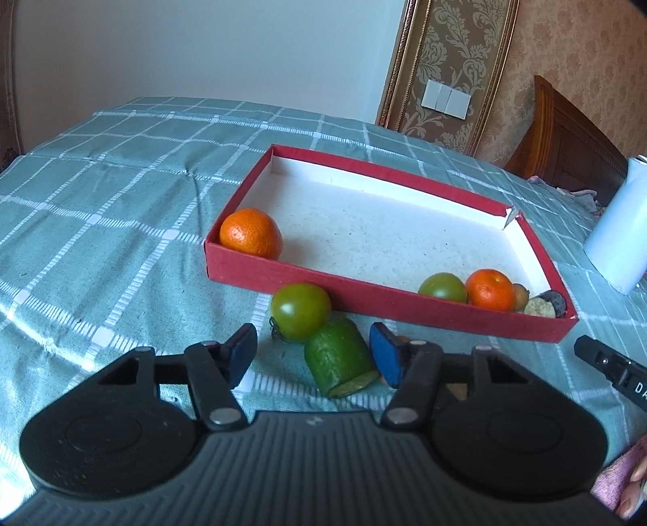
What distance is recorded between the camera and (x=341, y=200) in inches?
12.13

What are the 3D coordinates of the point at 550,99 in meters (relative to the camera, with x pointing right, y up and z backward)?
(0.904, 0.598, -0.767)

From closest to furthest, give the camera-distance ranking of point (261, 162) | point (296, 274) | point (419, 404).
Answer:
point (419, 404), point (296, 274), point (261, 162)

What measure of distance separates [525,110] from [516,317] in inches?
45.51

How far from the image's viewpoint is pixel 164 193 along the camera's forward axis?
268mm

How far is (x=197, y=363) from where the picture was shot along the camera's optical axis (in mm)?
84

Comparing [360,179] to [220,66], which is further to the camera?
[220,66]

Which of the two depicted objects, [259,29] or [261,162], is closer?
[261,162]

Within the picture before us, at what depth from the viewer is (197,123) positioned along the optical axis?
17.59 inches

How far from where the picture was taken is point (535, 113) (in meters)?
0.816

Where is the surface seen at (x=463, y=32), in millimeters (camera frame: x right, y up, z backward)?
(442, 662, -627)

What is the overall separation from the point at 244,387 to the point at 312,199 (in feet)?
0.665

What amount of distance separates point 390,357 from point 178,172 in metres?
0.299

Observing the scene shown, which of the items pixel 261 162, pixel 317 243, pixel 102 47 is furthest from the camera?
pixel 102 47

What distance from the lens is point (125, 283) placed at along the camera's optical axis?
0.180 meters

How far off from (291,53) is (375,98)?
270mm

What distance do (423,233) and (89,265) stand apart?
0.303 m

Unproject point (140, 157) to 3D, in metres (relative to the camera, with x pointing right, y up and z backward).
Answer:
(-0.218, 0.124, -0.321)

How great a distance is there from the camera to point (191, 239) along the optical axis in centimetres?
22.6

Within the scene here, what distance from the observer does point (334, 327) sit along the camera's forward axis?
0.153 metres

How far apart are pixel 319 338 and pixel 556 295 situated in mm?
220

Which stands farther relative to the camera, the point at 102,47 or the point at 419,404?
the point at 102,47

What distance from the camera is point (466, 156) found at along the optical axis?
1.978 ft
